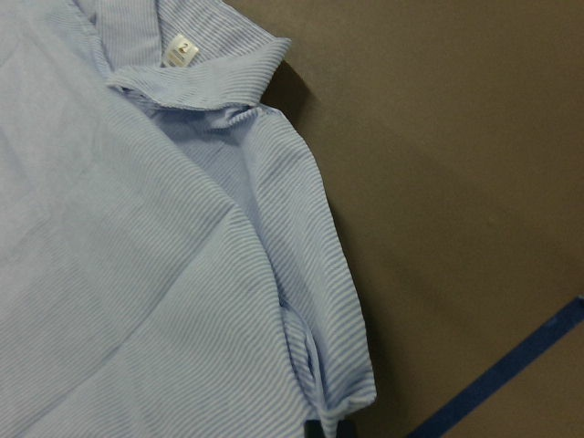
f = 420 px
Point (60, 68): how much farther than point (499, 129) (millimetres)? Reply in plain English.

By about 64 millimetres.

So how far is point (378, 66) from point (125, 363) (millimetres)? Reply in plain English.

It's about 227 millimetres.

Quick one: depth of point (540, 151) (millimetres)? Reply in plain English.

It's 225 millimetres away.

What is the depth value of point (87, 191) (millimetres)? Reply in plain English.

Close to 269 millimetres.

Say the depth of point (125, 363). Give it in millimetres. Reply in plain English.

231 millimetres.

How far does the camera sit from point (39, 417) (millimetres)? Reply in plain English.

Depth: 241 millimetres.

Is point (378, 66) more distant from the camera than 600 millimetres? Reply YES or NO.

NO

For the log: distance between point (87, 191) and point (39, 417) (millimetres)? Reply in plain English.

My estimate is 136 millimetres.

